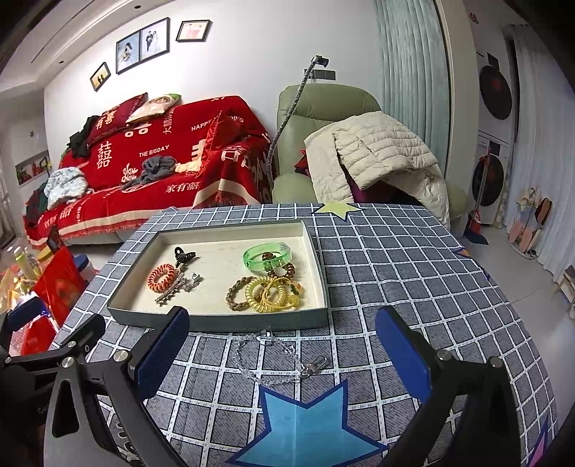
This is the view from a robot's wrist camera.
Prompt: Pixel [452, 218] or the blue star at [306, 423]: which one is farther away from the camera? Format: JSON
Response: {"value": "pixel [452, 218]"}

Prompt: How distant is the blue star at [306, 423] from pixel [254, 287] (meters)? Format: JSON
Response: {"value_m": 0.18}

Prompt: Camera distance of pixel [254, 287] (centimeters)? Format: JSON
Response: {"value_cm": 29}

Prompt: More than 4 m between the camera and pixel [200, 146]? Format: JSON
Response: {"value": false}

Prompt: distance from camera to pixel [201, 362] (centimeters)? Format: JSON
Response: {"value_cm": 21}

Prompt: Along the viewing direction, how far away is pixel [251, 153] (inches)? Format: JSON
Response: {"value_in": 42}

